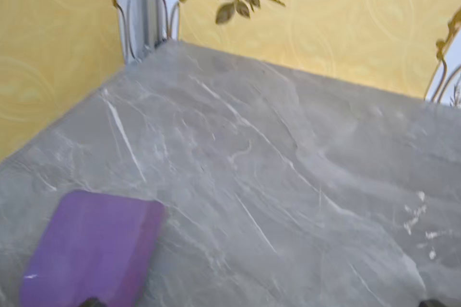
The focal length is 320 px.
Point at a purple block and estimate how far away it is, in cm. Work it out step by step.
Location: (91, 255)
Opposite edges: (35, 250), (145, 283)
Span in the image = √((145 - 35)² + (283 - 250)²) = 115 px
Physical span ≈ 7.3 cm
Distance = focal length × physical span / span in the image = 320 × 7.3 / 115 = 20.3 cm
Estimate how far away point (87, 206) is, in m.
0.229
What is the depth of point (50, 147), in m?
0.298
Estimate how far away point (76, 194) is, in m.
0.231
